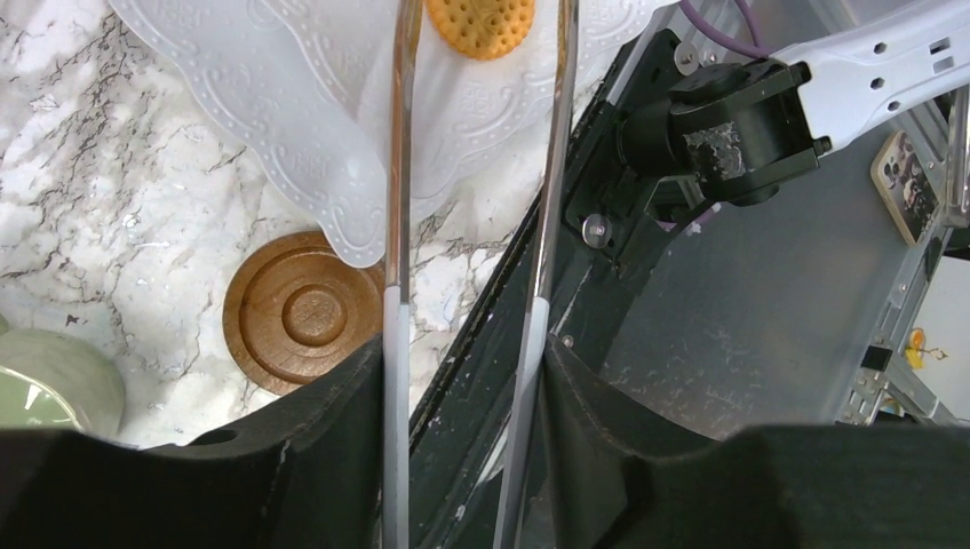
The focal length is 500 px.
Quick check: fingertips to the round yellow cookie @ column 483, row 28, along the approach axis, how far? 133 mm
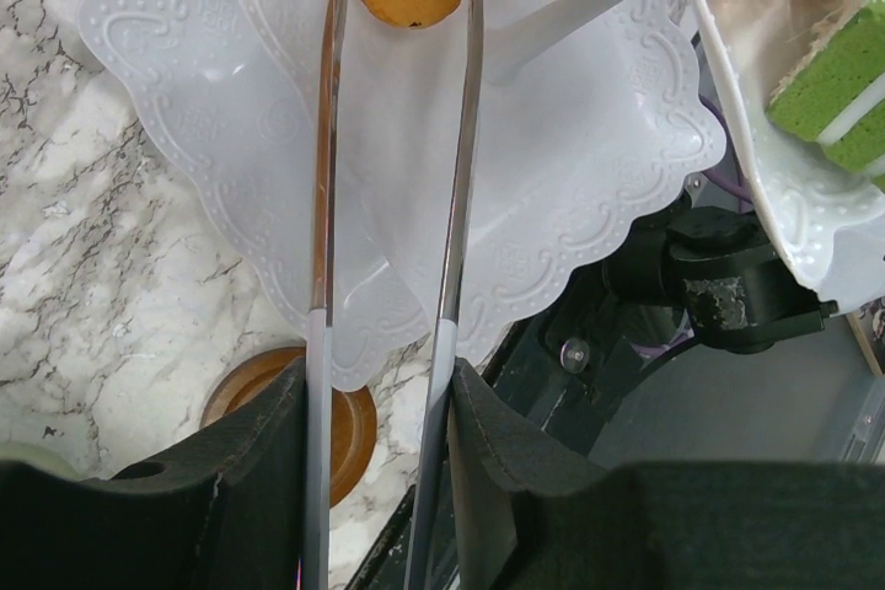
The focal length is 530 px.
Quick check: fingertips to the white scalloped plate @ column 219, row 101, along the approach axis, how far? 192 mm
